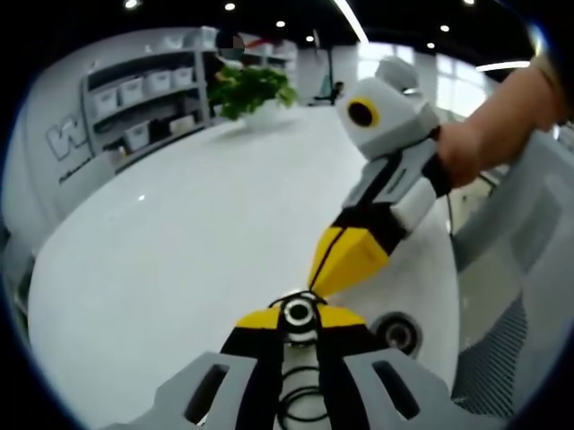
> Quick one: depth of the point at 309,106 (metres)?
1.611 metres
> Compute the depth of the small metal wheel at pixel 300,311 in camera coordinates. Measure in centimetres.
12.0 centimetres
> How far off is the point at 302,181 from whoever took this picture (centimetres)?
31.6 centimetres
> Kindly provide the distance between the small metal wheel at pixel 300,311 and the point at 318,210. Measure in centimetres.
15.2 centimetres
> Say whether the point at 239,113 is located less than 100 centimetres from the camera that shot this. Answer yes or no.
yes
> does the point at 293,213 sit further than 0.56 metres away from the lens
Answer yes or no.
no
